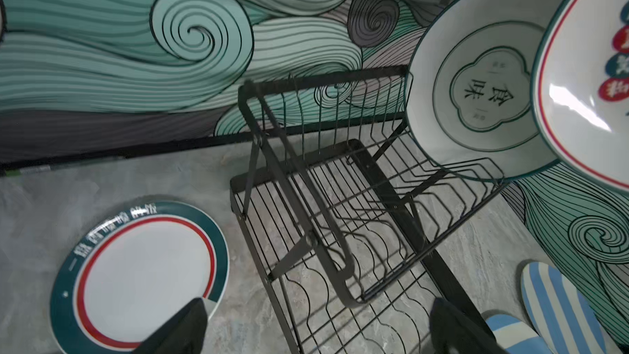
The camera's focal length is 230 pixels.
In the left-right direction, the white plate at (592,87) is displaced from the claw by 23.3 cm to the right.
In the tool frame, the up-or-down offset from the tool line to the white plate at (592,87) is 6.0 cm up.
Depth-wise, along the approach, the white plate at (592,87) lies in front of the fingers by 14.4 cm.
